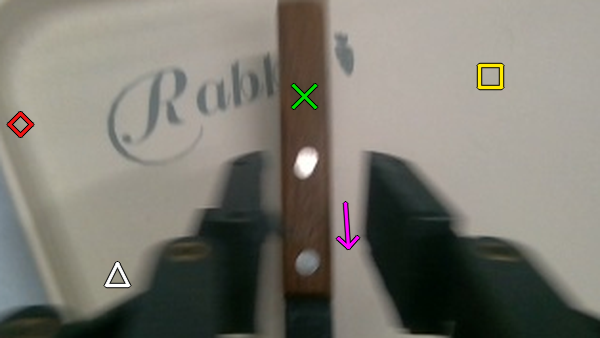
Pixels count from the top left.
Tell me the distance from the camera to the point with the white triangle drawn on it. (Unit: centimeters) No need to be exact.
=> The image puts the point with the white triangle drawn on it at a depth of 11 cm.
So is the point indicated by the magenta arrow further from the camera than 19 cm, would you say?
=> No
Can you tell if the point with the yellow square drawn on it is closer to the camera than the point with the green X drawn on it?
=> No
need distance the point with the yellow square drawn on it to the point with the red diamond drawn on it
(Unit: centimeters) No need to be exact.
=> In the real scene, the point with the yellow square drawn on it and the point with the red diamond drawn on it are separated by 19 cm, point to point.
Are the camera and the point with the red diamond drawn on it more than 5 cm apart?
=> Yes
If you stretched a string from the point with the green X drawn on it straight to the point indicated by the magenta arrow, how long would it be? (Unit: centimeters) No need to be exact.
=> The real-world distance between the point with the green X drawn on it and the point indicated by the magenta arrow is approximately 5 cm.
